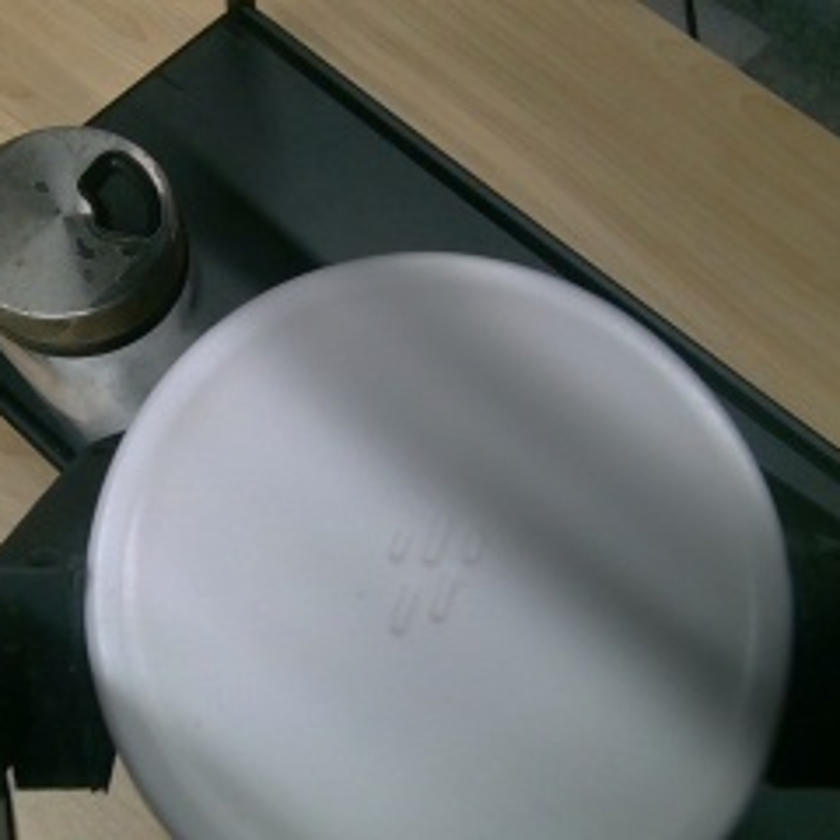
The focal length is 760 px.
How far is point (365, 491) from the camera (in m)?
0.062
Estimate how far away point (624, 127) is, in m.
0.349
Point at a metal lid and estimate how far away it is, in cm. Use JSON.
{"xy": [64, 222], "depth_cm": 17.9}
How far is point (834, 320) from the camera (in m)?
0.322
